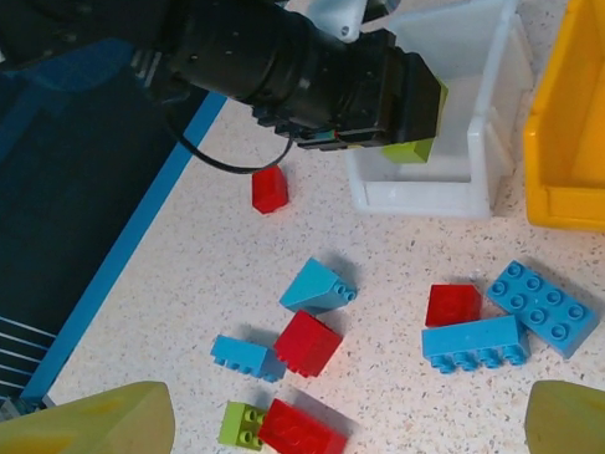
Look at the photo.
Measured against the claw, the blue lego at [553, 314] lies right.
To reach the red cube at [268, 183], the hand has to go left.
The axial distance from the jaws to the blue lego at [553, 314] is eighteen centimetres.
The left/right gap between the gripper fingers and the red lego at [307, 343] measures three centimetres left.
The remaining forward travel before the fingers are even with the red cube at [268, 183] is forty-one centimetres.
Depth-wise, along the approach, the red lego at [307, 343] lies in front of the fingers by twenty-three centimetres.
